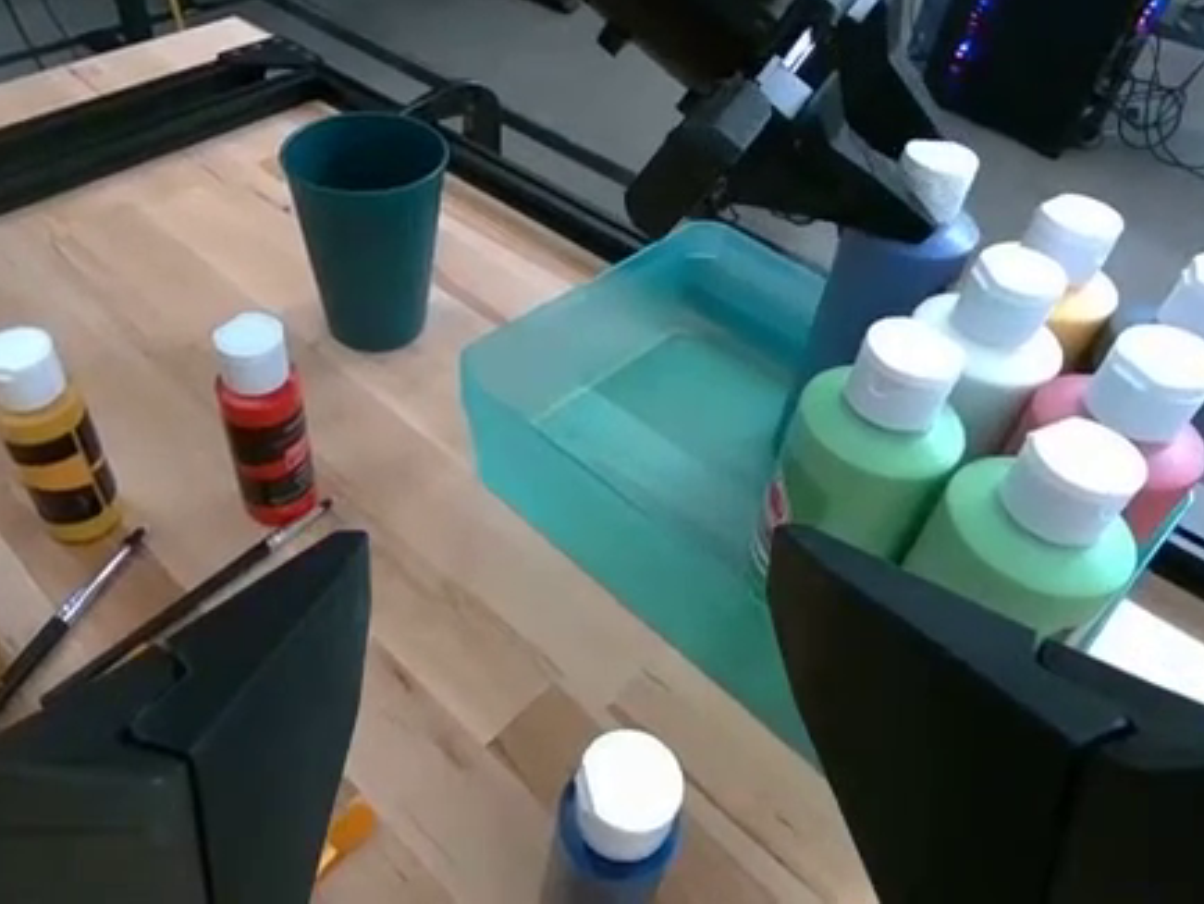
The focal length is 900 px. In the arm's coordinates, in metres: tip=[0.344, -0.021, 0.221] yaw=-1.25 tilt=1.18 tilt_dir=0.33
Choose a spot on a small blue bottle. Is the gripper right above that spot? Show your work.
Small blue bottle: at (614, 849)
Going straight down, the gripper lands: below the image
Offset right in the image ≈ 0.014 m
Offset up in the image ≈ 0.022 m
Image right, in the arm's axes = (cos(yaw), sin(yaw)) = (cos(-1.25), sin(-1.25)) = (0.315, -0.949)
Image up, in the arm's axes = (-sin(yaw), cos(yaw)) = (0.949, 0.315)
Move = offset right · image right + offset up · image up = 0.014 · (0.315, -0.949) + 0.022 · (0.949, 0.315) = (0.025, -0.006) m
Goal = tip + move = (0.344, -0.021) + (0.025, -0.006) = (0.369, -0.027) m
Distance to move = √(0.025² + (-0.006)²) = 0.026 m
Lined up (within 0.02 m)? 0.026 ≥ 0.02, so no
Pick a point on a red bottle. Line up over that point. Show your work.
Red bottle: at (256, 375)
Going straight down, the gripper lands: below the image
Offset right in the image ≈ -0.110 m
Offset up in the image ≈ 0.195 m
Image right, in the arm's axes = (cos(yaw), sin(yaw)) = (cos(-1.25), sin(-1.25)) = (0.315, -0.949)
Image up, in the arm's axes = (-sin(yaw), cos(yaw)) = (0.949, 0.315)
Move = offset right · image right + offset up · image up = -0.110 · (0.315, -0.949) + 0.195 · (0.949, 0.315) = (0.150, 0.166) m
Goal = tip + move = (0.344, -0.021) + (0.150, 0.166) = (0.494, 0.145) m
Distance to move = √(0.150² + 0.166²) = 0.224 m
Already lined up (within 0.02 m)? 0.224 ≥ 0.02, so no
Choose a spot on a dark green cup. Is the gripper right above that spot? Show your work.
Dark green cup: at (362, 159)
Going straight down, the gripper lands: below the image
Offset right in the image ≈ -0.090 m
Offset up in the image ≈ 0.371 m
Image right, in the arm's axes = (cos(yaw), sin(yaw)) = (cos(-1.25), sin(-1.25)) = (0.315, -0.949)
Image up, in the arm's axes = (-sin(yaw), cos(yaw)) = (0.949, 0.315)
Move = offset right · image right + offset up · image up = -0.090 · (0.315, -0.949) + 0.371 · (0.949, 0.315) = (0.324, 0.202) m
Goal = tip + move = (0.344, -0.021) + (0.324, 0.202) = (0.668, 0.181) m
Distance to move = √(0.324² + 0.202²) = 0.382 m
Lined up (within 0.02 m)? 0.382 ≥ 0.02, so no
